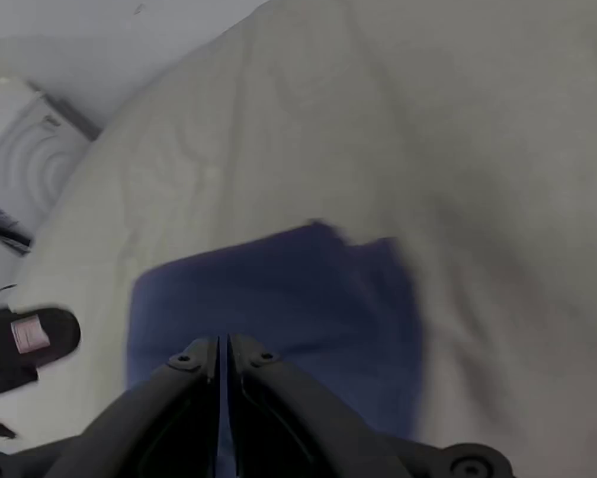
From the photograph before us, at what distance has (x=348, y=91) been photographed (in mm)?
343

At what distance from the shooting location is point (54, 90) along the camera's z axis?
3.852ft

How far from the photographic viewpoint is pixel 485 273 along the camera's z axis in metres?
0.19

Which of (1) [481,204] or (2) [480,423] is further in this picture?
(1) [481,204]

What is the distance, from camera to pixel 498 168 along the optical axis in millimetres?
210

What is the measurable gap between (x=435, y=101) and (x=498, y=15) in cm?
14.4

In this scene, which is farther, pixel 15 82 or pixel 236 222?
pixel 15 82

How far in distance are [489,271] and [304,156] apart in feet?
0.68

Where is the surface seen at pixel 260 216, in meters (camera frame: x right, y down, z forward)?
(-0.036, -0.022, 0.320)

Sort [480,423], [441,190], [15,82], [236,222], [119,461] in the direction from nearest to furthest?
1. [119,461]
2. [480,423]
3. [441,190]
4. [236,222]
5. [15,82]

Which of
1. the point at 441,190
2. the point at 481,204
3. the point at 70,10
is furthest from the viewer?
the point at 70,10

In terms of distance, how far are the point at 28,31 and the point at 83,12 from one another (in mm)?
323

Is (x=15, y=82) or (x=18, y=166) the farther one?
(x=15, y=82)

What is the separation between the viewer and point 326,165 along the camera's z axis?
0.30 m

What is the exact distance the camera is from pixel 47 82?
1.13 m

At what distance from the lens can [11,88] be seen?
3.218 ft

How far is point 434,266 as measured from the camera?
8.14 inches

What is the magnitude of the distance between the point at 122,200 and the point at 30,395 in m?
0.39

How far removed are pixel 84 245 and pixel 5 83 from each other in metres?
1.16

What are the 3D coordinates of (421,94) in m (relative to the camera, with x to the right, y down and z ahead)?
(0.118, -0.126, 0.281)

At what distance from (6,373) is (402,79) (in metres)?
0.40

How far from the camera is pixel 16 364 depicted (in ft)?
0.44

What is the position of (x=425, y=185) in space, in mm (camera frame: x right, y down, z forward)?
(94, -36, 238)
